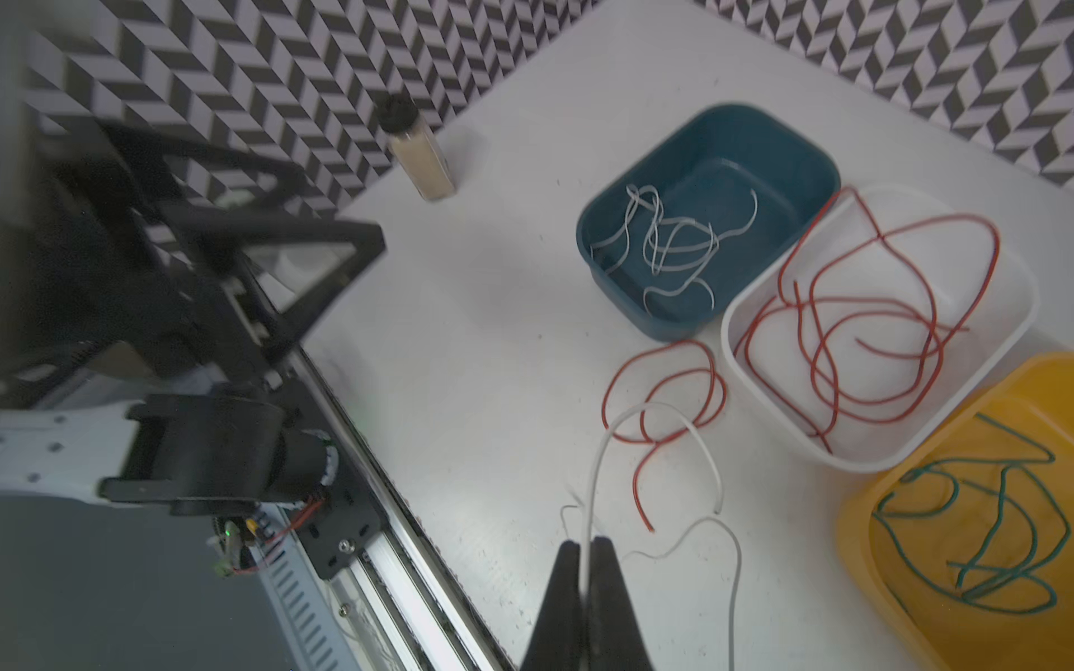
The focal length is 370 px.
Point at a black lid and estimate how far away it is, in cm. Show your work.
Location: (397, 110)
Opposite edges: (382, 128), (411, 99)
Apparent span = √((411 - 382)² + (128 - 99)²) = 41 px
Actual span ≈ 4.6 cm
Distance from the camera = focal length · actual span / apparent span = 370 · 4.6 / 41 = 41.5 cm
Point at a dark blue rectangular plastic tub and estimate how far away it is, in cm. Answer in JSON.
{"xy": [733, 152], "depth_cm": 45.3}
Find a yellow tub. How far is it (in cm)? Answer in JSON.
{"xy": [960, 637], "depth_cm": 26.7}
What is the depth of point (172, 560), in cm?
36.6
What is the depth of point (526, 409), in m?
0.39
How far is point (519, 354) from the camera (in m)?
0.42
